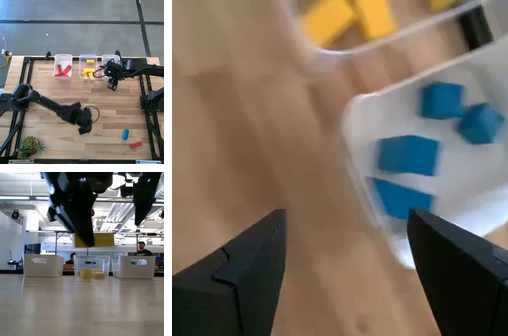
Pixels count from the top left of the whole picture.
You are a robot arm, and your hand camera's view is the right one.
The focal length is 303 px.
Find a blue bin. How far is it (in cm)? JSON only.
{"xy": [503, 140], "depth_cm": 32.5}
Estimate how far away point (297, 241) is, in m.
0.285
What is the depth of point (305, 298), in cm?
28.8
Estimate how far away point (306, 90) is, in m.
0.284
